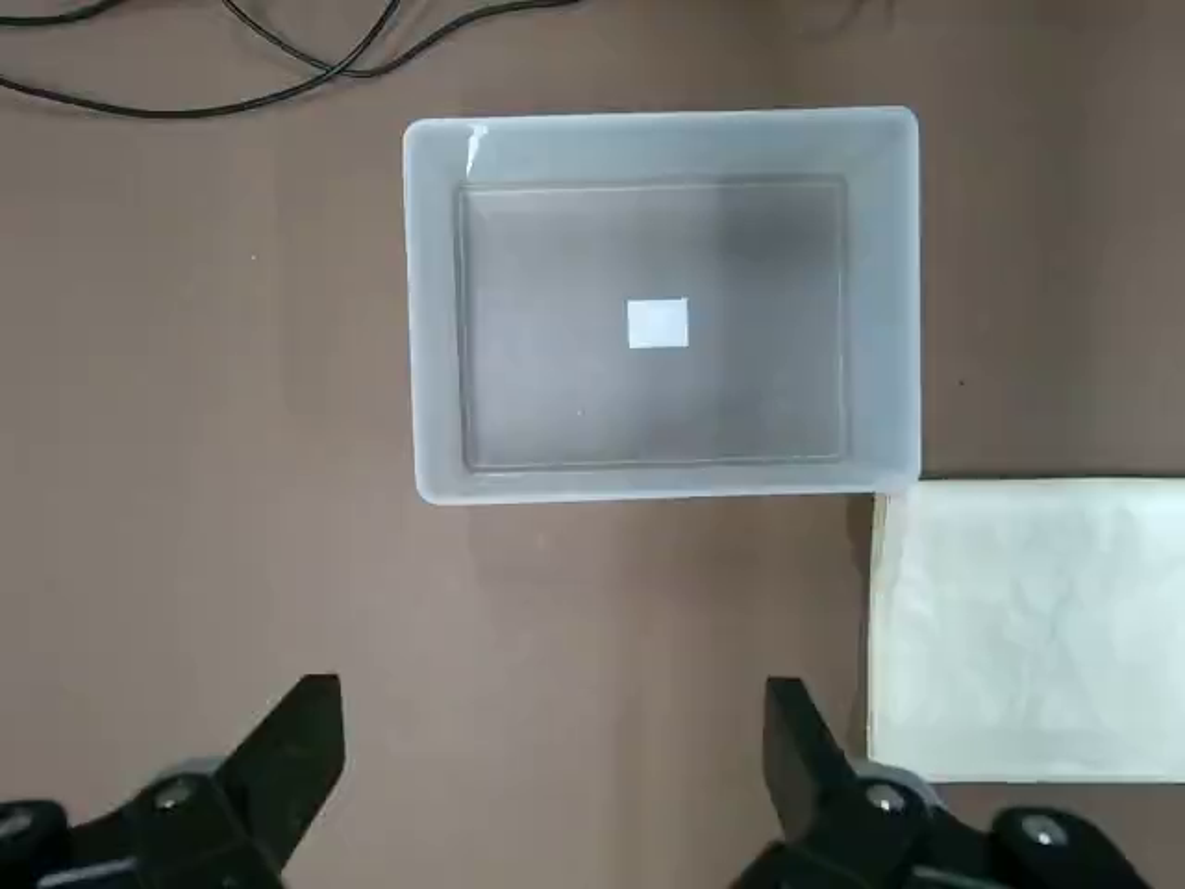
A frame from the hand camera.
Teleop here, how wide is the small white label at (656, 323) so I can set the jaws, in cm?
Approximately 4.6 cm.
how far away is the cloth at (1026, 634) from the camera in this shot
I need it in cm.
55.7 cm, roughly.
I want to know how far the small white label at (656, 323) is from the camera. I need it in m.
Roughly 0.554 m.
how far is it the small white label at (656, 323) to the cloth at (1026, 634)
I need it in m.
Around 0.378 m.
